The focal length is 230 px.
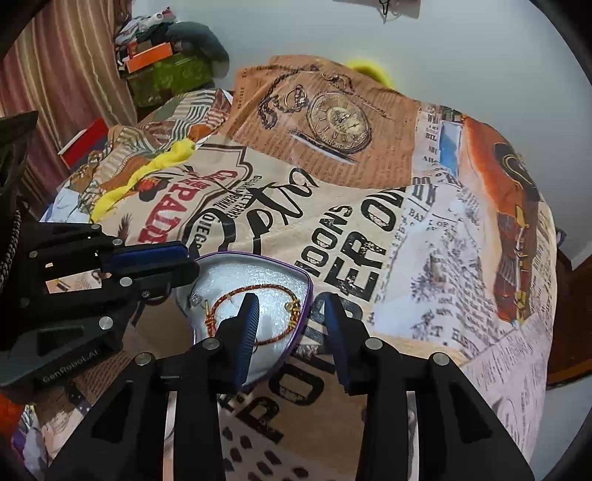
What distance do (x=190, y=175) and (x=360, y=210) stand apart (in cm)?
23.6

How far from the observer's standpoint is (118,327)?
0.07 m

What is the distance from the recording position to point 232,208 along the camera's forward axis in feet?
0.80

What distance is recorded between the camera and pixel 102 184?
0.51 metres

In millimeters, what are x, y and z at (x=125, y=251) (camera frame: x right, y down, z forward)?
(-97, 4, 110)

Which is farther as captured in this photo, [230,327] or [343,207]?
[343,207]

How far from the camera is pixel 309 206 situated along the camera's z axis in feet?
0.89

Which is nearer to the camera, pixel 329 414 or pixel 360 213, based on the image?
pixel 329 414

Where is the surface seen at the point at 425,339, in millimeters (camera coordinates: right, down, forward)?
(100, 69, 135)

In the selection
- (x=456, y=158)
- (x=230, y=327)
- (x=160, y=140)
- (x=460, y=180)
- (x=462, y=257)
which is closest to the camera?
(x=230, y=327)

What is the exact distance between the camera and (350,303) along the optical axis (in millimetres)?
174

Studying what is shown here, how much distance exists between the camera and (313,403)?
12.3 cm

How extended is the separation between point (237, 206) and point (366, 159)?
25.0 cm

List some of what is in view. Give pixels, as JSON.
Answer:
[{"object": "red-and-gold cord bracelet", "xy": [273, 288]}]

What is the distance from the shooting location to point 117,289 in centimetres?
8.8

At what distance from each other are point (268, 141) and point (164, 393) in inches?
14.73

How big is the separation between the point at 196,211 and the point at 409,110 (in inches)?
20.82

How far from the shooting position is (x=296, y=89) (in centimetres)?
35.0
